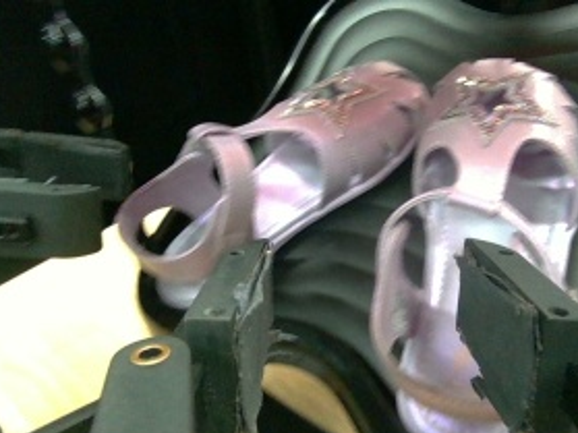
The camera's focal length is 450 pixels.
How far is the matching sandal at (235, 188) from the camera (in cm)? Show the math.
Real size ≈ 16.2 cm
Edges: (135, 254), (409, 75)
Apparent size = √((409 − 135)² + (254 − 75)²) = 327 px
Distance = focal length × real size ÷ apparent size = 450 × 16.2 ÷ 327 = 22.3 cm
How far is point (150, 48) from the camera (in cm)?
112.7
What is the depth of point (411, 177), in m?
0.237
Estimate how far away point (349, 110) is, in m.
0.217
